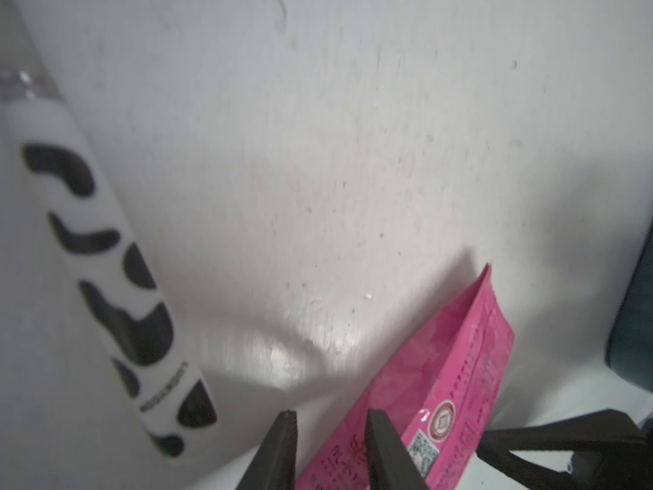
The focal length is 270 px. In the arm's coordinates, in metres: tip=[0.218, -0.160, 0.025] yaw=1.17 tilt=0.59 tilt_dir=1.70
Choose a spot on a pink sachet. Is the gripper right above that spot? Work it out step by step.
Pink sachet: at (435, 386)
Spot straight below the gripper: (297, 396)
Gap right in the picture ≈ 0.052 m
Gap up in the picture ≈ -0.003 m
Picture right, in the arm's axes = (cos(yaw), sin(yaw)) = (cos(1.17), sin(1.17)) = (0.390, 0.921)
Picture up, in the arm's axes = (-sin(yaw), cos(yaw)) = (-0.921, 0.390)
Move = gap right * picture right + gap up * picture up = 0.052 * (0.390, 0.921) + (-0.003) * (-0.921, 0.390) = (0.023, 0.047) m
Goal = tip + move = (0.218, -0.160) + (0.023, 0.047) = (0.241, -0.113) m
Length of the move = sqrt(0.023^2 + 0.047^2) = 0.052 m
Lined up (within 0.02 m)? 0.052 >= 0.02, so no
